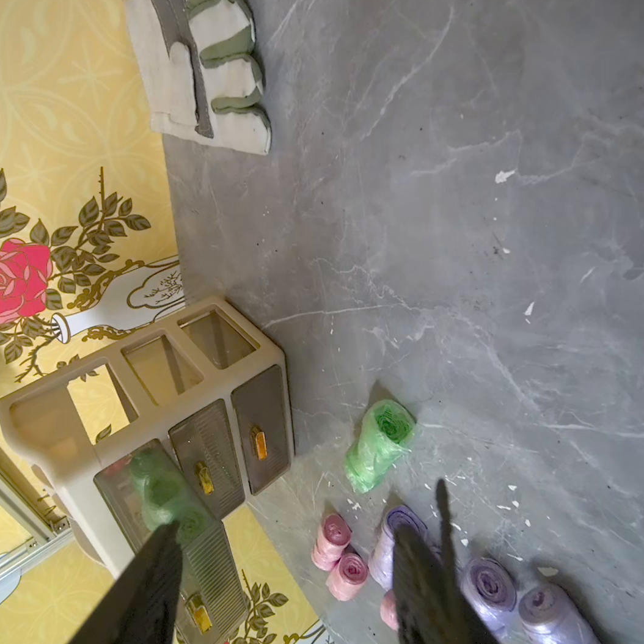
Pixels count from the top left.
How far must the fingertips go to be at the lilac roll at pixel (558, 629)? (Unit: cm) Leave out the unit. 27.3
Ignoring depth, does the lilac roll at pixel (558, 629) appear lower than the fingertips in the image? yes
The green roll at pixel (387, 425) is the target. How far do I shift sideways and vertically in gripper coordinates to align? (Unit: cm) right 8.9, down 13.9
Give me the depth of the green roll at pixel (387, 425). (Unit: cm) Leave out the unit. 33.5
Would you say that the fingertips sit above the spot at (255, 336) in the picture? no
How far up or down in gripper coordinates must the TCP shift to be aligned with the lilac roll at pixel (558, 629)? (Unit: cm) down 19.2
